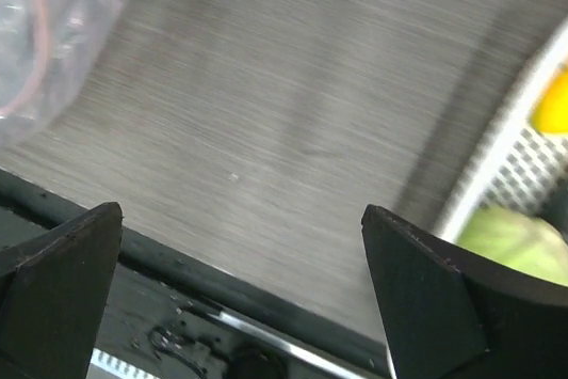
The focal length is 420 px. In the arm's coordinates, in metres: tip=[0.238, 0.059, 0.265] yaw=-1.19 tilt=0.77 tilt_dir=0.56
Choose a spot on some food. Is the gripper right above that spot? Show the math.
Food: pixel (560, 113)
Where the gripper would land: (291, 151)
Gap right in the image ~ 0.208 m
Gap up in the image ~ 0.037 m
Image right, in the arm's axes = (cos(yaw), sin(yaw)) = (cos(-1.19), sin(-1.19)) = (0.372, -0.928)
Image up, in the arm's axes = (-sin(yaw), cos(yaw)) = (0.928, 0.372)
Move = gap right * image right + gap up * image up = 0.208 * (0.372, -0.928) + 0.037 * (0.928, 0.372) = (0.112, -0.179) m
Goal = tip + move = (0.238, 0.059) + (0.112, -0.179) = (0.350, -0.120) m
Distance to move = sqrt(0.112**2 + (-0.179)**2) = 0.211 m
Lined up (within 0.02 m)? 0.211 >= 0.02, so no
